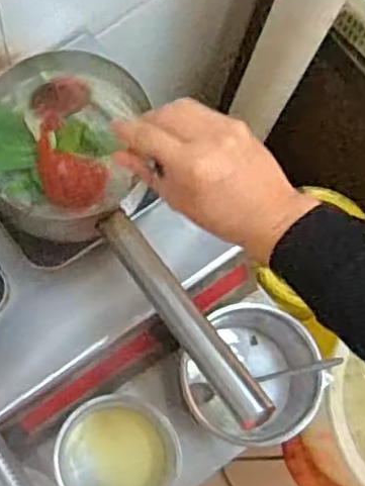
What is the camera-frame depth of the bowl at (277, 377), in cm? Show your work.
Opposite edges: (178, 375), (329, 375)
Real span across the line of sight ≈ 17.6 cm
Apparent span = 329 - 178 = 151 px
Focal length ≈ 660 px
Distance from the camera = focal length * real span / apparent span = 660 * 17.6 / 151 = 76.9 cm
